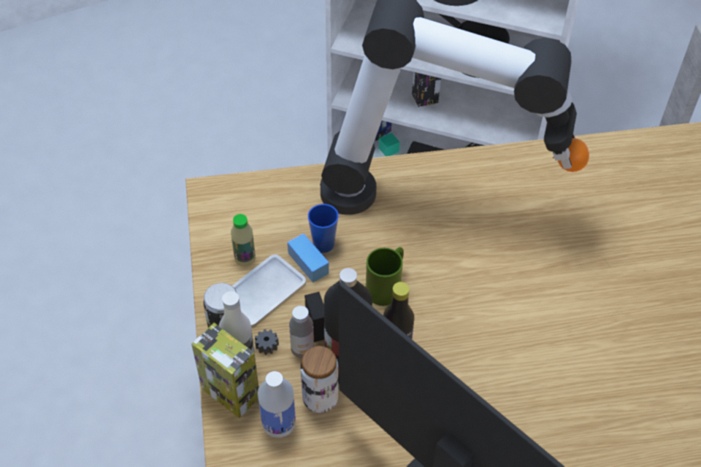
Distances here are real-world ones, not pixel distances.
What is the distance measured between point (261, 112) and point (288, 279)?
5.476 ft

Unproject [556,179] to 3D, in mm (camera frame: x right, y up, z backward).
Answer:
(475, 125, -2271)

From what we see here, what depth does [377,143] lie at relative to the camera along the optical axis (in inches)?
139.23

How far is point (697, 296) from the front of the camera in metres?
2.07

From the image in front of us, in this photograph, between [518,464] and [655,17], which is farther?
[655,17]

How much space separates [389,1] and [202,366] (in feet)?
2.50

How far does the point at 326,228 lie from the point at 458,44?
1.593ft

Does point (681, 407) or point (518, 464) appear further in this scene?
point (681, 407)

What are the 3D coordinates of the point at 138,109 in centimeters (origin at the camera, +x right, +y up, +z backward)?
(-78.7, 46.2, -365.6)

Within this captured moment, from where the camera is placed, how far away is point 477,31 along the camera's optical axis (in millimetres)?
3101

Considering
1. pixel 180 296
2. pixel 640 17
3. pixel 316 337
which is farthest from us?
pixel 640 17

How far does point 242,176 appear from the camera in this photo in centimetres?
226.7

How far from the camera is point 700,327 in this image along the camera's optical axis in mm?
2025

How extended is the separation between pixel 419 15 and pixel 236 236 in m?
0.58

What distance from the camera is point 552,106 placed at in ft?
6.04

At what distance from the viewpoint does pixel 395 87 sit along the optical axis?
3360 millimetres

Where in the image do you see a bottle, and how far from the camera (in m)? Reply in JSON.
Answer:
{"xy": [242, 241], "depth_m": 2.042}

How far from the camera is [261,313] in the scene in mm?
2034
